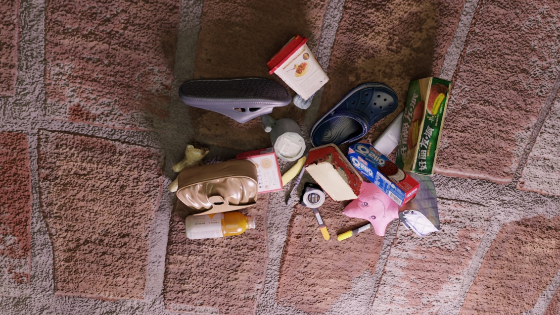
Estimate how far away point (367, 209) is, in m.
1.257
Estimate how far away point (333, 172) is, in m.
1.162
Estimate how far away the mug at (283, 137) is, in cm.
115.1
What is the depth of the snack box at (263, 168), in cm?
121.2
